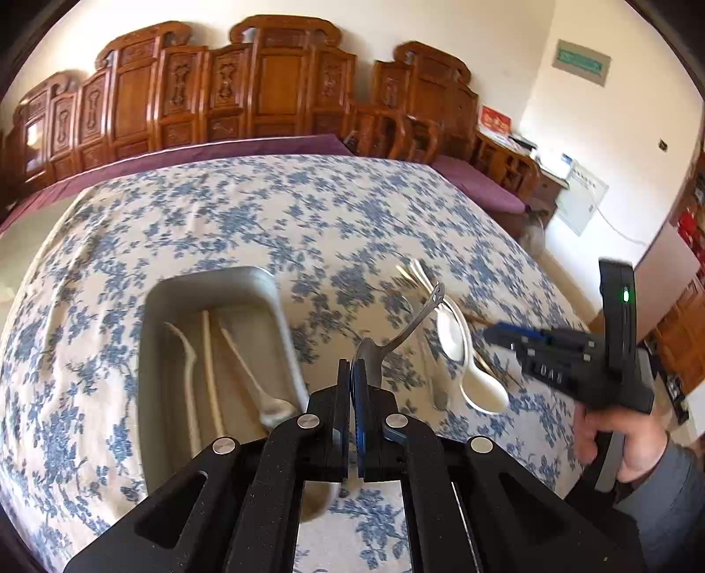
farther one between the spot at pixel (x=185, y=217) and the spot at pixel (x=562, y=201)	The spot at pixel (x=562, y=201)
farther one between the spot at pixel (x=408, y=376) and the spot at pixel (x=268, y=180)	The spot at pixel (x=268, y=180)
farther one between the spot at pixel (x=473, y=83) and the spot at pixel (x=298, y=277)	The spot at pixel (x=473, y=83)
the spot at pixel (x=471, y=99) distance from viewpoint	118.5 cm
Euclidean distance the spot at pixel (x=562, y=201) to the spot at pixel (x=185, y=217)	201.6 cm
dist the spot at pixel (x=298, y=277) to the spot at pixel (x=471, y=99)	166.7 cm
